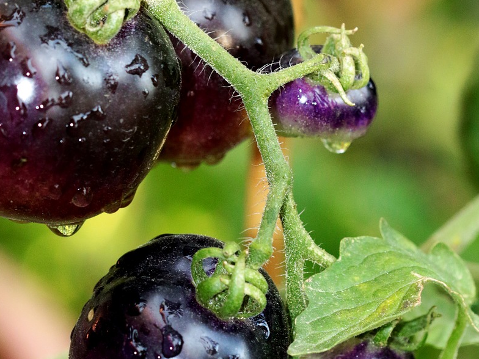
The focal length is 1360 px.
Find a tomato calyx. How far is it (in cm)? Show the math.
Pixel: (341, 61)
Edge pixels: (311, 26), (359, 88)
Size in the image = √((359 - 311)² + (88 - 26)²) = 78 px
Physical size ≈ 1.3 cm
Distance from the camera = focal length × physical size / size in the image = 1360 × 1.3 / 78 = 22.7 cm
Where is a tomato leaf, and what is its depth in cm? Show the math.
Pixel: (376, 289)
Edge pixels: (295, 322), (459, 257)
Size in the image = √((459 - 295)² + (322 - 257)²) = 176 px
Physical size ≈ 2.9 cm
Distance from the camera = focal length × physical size / size in the image = 1360 × 2.9 / 176 = 22.4 cm
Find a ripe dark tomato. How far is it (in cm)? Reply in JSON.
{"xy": [236, 28], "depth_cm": 23.6}
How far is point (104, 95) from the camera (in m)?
0.20
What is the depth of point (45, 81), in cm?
19.3
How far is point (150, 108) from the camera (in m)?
0.20
